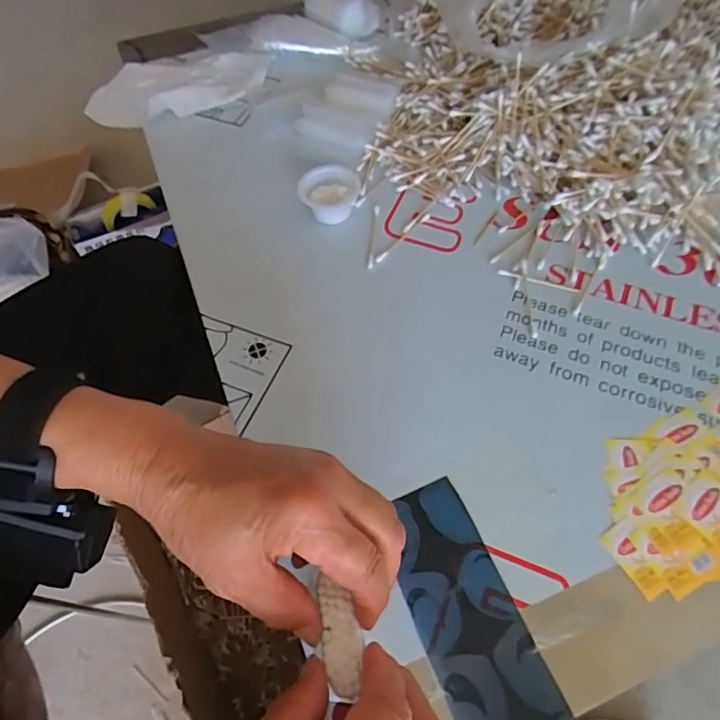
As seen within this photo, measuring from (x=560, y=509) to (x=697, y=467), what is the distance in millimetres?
100

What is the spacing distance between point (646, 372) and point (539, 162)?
0.660 ft

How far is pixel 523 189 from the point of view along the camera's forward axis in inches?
18.75

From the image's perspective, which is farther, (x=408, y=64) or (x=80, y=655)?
(x=80, y=655)

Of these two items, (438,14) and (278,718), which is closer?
(278,718)

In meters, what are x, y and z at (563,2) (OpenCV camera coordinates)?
(0.210, -0.369, 0.536)

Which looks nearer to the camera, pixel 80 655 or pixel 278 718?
pixel 278 718

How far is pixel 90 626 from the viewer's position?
0.720m

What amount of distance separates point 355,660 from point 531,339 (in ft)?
0.868

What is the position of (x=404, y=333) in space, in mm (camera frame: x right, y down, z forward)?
(36, -21, 415)

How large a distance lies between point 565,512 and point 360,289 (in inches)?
9.11

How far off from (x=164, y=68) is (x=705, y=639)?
0.692 meters

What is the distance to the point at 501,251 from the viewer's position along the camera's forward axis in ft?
1.459

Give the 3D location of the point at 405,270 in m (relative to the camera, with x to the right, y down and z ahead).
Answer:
(0.038, -0.076, 0.437)

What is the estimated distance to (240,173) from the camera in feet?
1.794

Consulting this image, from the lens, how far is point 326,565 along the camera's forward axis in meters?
0.217

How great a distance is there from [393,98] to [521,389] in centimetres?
32.8

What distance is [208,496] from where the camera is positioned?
0.218 meters

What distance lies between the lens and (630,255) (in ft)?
1.444

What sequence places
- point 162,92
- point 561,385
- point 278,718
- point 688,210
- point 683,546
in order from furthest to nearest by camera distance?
point 162,92
point 688,210
point 561,385
point 683,546
point 278,718

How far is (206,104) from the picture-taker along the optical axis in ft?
1.779

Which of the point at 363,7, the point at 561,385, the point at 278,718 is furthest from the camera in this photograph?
the point at 363,7

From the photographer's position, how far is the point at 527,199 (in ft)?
1.568
